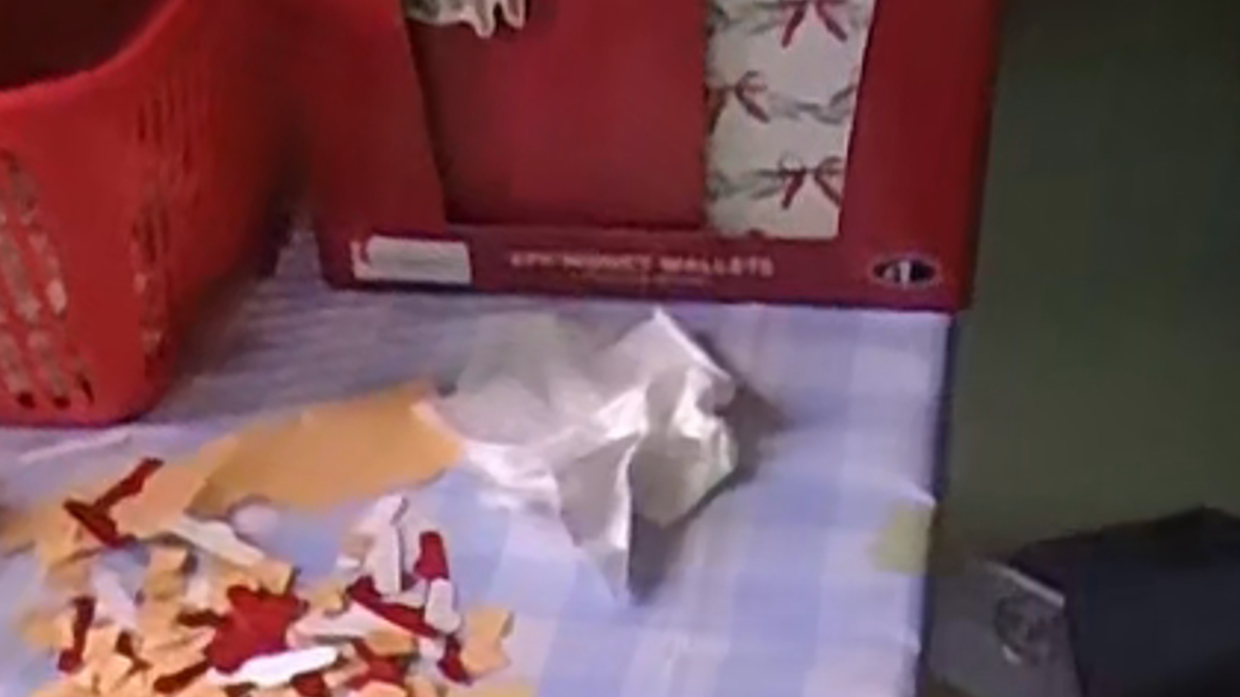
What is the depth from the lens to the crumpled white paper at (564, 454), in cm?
47.7
